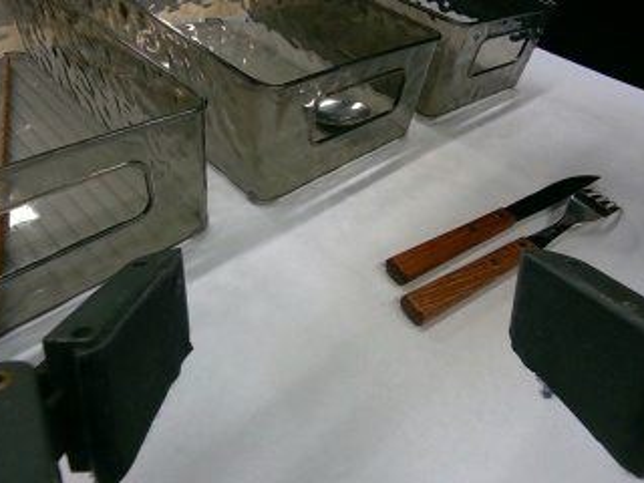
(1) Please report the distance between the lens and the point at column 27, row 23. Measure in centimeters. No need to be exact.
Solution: 31
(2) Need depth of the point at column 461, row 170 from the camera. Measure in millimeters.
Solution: 321
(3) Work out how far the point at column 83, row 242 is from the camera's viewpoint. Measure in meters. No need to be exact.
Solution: 0.18
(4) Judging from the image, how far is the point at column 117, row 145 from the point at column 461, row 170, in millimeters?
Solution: 238
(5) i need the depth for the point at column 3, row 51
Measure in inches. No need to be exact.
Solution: 13
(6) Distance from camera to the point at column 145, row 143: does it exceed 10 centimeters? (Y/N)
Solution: Y
